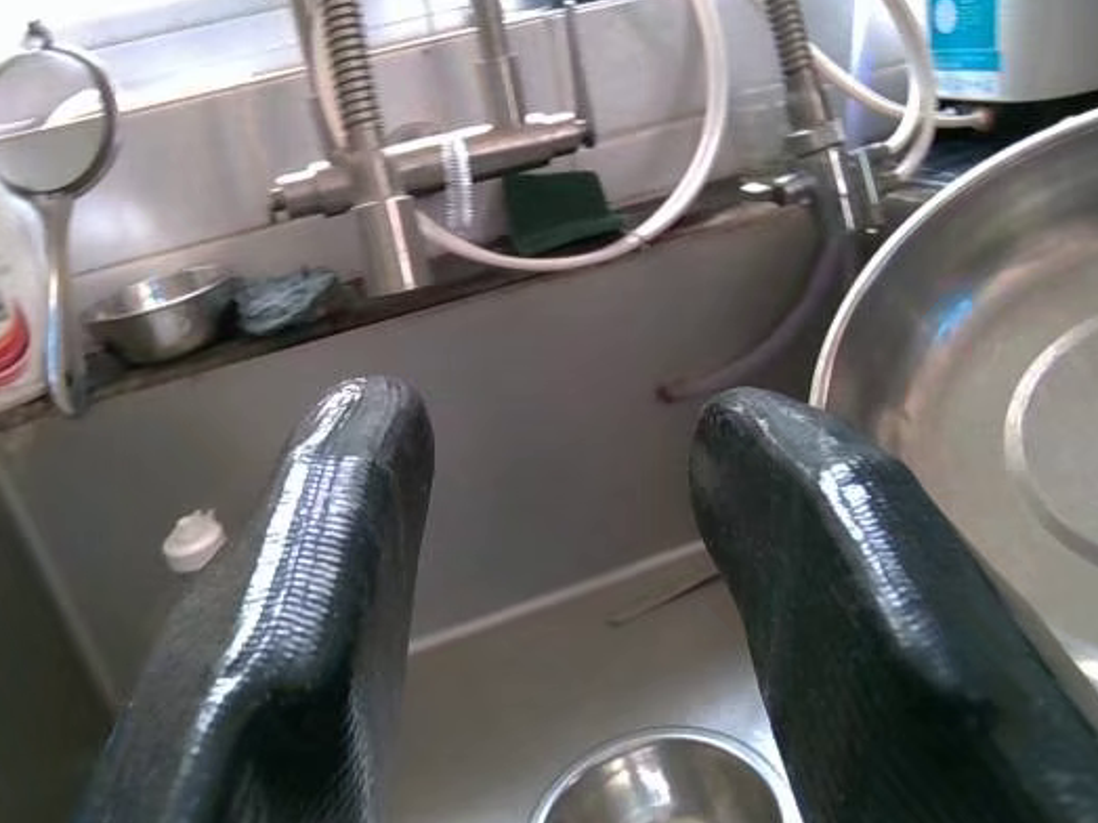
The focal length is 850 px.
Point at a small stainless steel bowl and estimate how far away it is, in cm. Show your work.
Pixel: (658, 800)
Edge pixels: (542, 800), (782, 800)
Apparent span = 782 - 542 = 240 px
Real span ≈ 11.6 cm
Depth = focal length · real span / apparent span = 850 · 11.6 / 240 = 41.1 cm
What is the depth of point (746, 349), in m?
0.551
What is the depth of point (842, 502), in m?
0.068
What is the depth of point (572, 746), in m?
0.477
